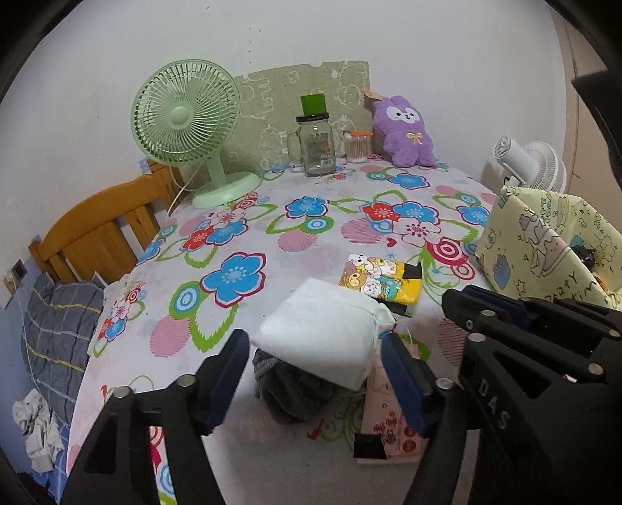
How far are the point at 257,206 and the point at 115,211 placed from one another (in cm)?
54.8

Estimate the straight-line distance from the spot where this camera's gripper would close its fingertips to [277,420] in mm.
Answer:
77

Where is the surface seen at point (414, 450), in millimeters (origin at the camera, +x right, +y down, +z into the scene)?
(64, 114, 111)

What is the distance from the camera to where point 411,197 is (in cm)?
37.4

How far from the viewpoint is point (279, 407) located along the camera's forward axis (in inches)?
5.44

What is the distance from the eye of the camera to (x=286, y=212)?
0.39 m

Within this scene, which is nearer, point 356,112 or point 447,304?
point 447,304

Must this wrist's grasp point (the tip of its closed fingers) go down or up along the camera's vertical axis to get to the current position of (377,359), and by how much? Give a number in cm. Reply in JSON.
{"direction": "down", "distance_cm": 3.0}

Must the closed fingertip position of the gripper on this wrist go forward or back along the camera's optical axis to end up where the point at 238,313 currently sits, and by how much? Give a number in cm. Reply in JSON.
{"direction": "forward", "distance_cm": 10.1}

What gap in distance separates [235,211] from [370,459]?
433 millimetres

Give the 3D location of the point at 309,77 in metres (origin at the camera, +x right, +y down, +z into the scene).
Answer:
(-0.012, -0.494, 0.463)

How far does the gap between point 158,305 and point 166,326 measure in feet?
0.15

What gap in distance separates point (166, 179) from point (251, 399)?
0.62 metres

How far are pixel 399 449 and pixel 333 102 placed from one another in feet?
2.25

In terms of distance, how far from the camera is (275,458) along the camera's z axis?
12.5 cm

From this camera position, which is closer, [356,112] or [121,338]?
[121,338]

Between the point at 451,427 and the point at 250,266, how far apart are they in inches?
10.64

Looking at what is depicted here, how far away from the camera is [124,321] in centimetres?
24.0

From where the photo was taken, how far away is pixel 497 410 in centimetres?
4.1

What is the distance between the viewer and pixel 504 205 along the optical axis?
0.16m

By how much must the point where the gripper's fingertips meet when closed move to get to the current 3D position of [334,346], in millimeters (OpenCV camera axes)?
(12, 8, 2)

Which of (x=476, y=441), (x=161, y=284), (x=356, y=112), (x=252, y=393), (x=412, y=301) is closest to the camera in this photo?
(x=476, y=441)

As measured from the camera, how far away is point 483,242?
207 millimetres

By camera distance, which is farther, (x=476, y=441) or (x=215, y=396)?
(x=476, y=441)

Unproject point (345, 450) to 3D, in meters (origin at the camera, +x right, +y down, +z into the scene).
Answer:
(0.021, 0.118, 0.125)

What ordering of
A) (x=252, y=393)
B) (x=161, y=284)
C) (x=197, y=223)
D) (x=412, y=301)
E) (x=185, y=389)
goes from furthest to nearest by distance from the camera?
(x=197, y=223) > (x=161, y=284) > (x=412, y=301) > (x=252, y=393) > (x=185, y=389)

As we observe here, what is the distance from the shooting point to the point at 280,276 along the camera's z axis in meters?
0.27
